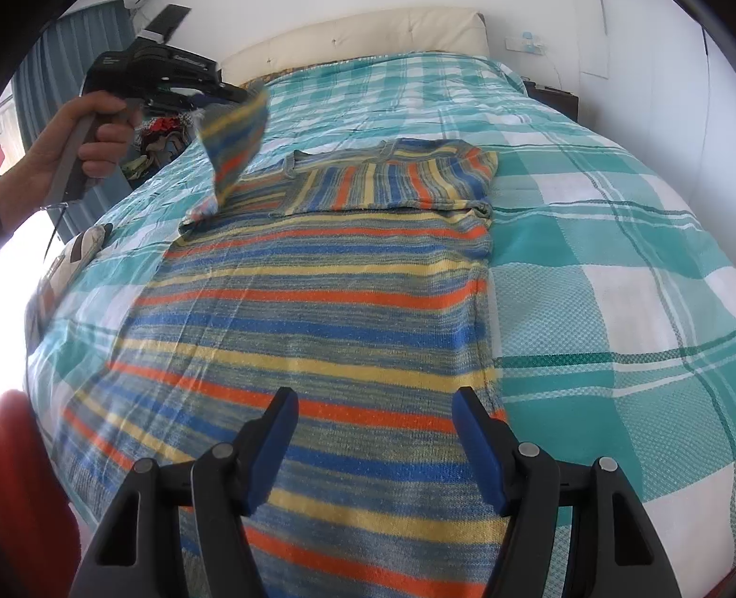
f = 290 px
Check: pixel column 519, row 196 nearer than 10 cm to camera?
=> no
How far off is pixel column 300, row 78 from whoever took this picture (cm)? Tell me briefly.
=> Somewhere near 120.1 cm.
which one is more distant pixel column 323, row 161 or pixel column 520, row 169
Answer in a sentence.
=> Pixel column 323, row 161 is the more distant one.
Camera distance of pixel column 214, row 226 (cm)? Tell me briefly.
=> Approximately 33.9 cm.
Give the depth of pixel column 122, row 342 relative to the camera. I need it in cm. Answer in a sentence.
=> The depth is 22.1 cm.
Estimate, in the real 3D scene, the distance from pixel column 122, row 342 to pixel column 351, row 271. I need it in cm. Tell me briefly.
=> roughly 25.0 cm
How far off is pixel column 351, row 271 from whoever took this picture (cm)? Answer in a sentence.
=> The depth is 21.1 cm.
